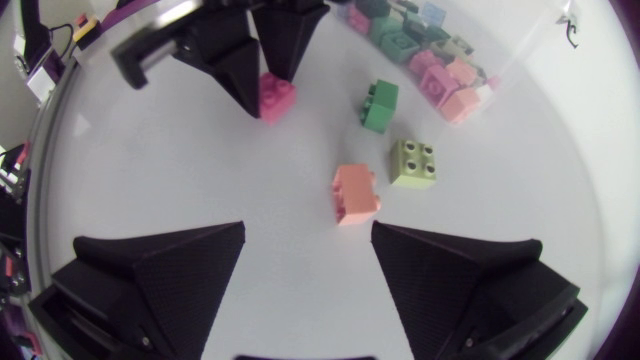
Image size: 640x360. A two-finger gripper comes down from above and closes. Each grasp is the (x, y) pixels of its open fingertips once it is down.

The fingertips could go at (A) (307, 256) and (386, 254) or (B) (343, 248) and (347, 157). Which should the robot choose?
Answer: B

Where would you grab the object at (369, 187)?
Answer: [[318, 203], [382, 197]]

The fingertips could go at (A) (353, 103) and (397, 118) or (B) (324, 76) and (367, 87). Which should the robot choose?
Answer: A

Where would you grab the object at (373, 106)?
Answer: [[350, 103], [399, 120]]

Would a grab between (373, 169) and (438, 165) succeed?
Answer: Yes

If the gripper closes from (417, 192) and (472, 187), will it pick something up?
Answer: No

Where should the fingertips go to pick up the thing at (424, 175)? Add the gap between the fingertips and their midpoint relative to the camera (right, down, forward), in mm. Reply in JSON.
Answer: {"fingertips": [[378, 162], [436, 172]], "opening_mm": 53, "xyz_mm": [78, -1, 169]}

